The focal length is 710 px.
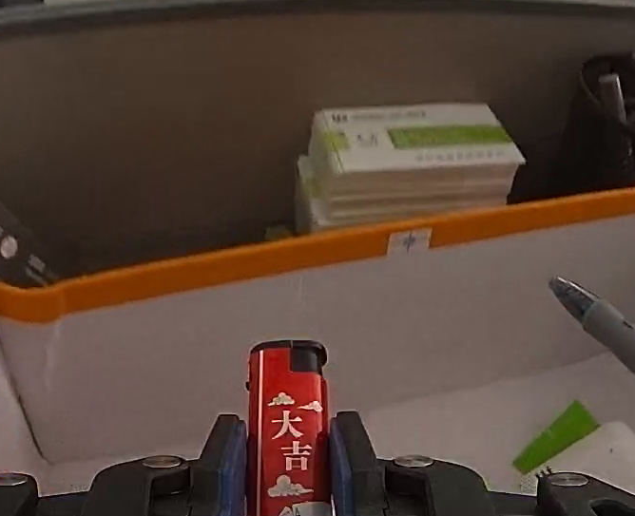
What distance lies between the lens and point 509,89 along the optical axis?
1.184 feet

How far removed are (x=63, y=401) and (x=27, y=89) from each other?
157mm

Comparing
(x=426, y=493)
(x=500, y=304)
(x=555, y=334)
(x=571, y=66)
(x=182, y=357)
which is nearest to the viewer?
(x=426, y=493)

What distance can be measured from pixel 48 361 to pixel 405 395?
0.150 metres

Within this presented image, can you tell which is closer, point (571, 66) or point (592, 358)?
point (592, 358)

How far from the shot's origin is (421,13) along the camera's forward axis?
0.328 meters

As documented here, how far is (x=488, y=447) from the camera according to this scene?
0.287 metres

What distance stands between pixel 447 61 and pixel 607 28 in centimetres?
9.4

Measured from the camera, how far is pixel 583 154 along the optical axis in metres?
0.331

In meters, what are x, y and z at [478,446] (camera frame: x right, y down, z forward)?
(0.068, 0.079, 0.287)

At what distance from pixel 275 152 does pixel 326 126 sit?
3.4 cm

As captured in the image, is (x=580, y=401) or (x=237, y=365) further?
(x=580, y=401)

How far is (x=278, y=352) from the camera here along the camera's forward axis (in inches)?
6.37

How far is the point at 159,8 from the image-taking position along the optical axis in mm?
302

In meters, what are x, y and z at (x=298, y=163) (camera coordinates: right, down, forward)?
(-0.010, -0.048, 0.362)

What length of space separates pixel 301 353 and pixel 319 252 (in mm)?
68

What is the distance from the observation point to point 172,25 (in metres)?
0.308

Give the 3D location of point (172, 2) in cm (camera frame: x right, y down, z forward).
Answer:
(-6.5, -11.6, 30.3)

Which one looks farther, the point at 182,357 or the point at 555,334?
the point at 555,334

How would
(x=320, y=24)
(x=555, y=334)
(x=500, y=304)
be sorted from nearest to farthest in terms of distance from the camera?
(x=500, y=304), (x=555, y=334), (x=320, y=24)

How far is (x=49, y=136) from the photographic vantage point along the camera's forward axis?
33.0 centimetres

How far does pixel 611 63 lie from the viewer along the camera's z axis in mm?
342

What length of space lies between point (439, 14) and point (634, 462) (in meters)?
0.223
